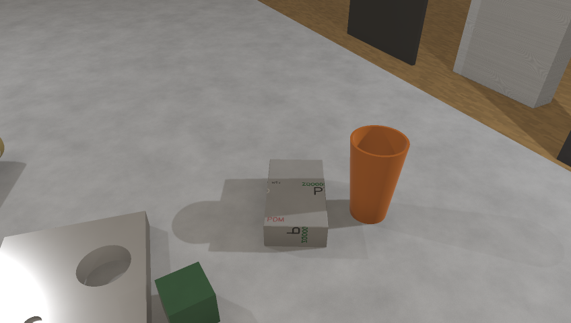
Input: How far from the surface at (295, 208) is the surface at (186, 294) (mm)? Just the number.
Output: 163
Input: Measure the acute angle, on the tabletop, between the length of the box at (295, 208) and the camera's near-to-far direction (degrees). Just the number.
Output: 1
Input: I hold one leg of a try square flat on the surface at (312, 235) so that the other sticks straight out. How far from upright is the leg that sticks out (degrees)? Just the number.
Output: 90
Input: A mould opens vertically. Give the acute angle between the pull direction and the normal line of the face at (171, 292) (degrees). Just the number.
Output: 0
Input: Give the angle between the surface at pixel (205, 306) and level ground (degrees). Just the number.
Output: 90
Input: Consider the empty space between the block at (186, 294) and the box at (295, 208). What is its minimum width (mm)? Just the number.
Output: 86
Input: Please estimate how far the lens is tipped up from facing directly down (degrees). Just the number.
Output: 54
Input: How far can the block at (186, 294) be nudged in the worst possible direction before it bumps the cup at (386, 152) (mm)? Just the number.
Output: 201
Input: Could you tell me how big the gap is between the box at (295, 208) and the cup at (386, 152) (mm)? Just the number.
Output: 31
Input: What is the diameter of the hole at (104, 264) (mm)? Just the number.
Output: 55
